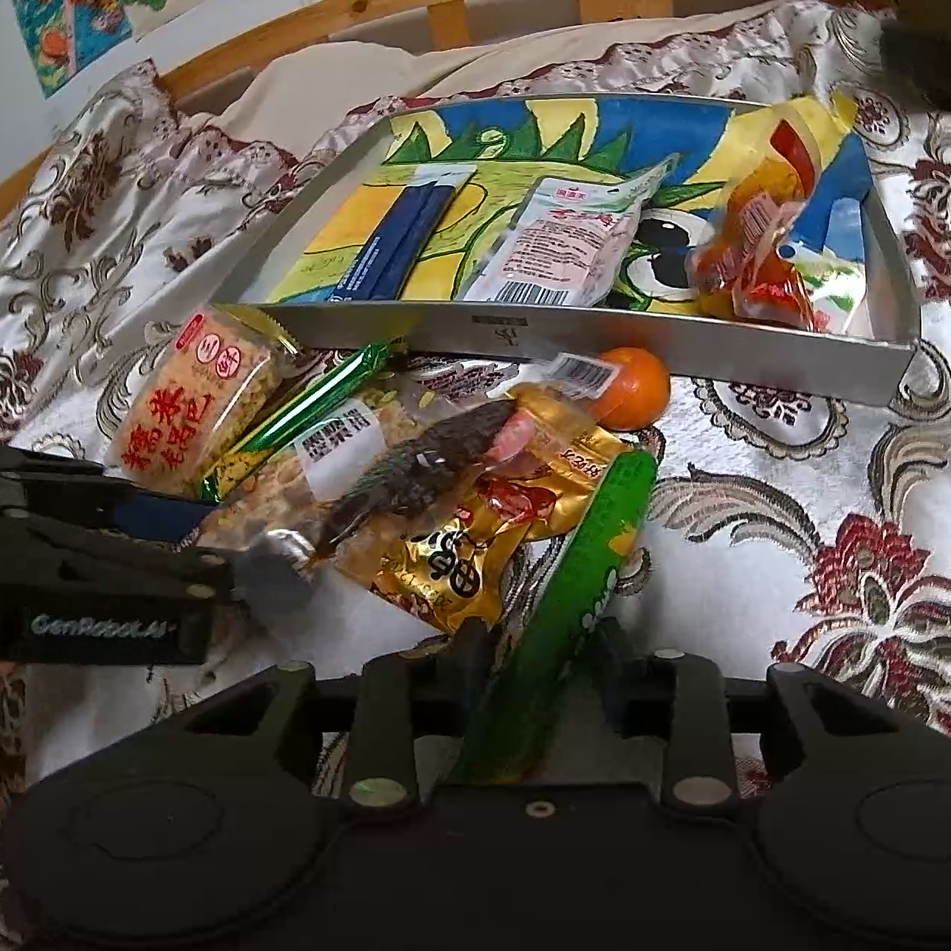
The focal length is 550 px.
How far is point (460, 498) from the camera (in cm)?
18.0
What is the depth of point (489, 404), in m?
0.194
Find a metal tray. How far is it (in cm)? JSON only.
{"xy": [860, 365], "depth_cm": 18.2}
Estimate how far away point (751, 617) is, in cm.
14.9
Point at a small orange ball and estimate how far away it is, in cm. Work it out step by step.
Position in the image: (635, 402)
Edges: (630, 431), (636, 347)
Size in the image = √((636 − 630)² + (431 − 347)²) = 84 px
Actual size ≈ 3.2 cm
Distance = focal length × actual size ÷ size in the image = 550 × 3.2 ÷ 84 = 21.0 cm
